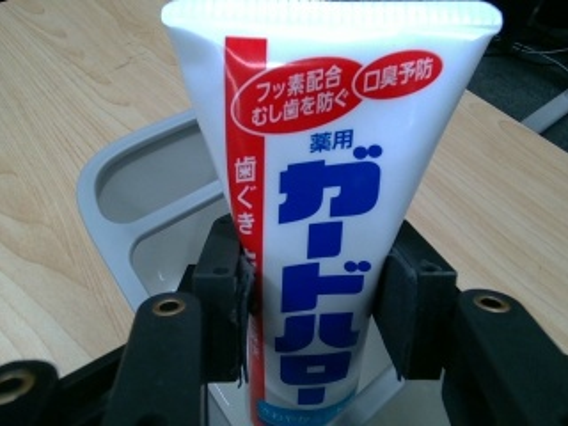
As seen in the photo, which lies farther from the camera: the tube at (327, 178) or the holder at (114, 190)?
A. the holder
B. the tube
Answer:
A
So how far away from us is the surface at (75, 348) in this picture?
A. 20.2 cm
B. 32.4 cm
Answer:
A
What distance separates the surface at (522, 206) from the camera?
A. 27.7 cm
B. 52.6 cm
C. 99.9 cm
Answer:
A
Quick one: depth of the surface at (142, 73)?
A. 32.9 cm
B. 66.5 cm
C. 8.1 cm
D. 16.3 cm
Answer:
A
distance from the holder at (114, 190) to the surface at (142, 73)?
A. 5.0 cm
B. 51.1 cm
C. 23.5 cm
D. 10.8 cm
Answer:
C
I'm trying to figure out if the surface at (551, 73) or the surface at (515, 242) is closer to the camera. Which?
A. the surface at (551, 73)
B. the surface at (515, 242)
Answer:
B
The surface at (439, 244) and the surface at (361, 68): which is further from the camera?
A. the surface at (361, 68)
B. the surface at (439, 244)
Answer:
B
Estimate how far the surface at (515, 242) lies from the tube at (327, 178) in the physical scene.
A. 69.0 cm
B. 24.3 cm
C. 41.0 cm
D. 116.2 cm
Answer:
B
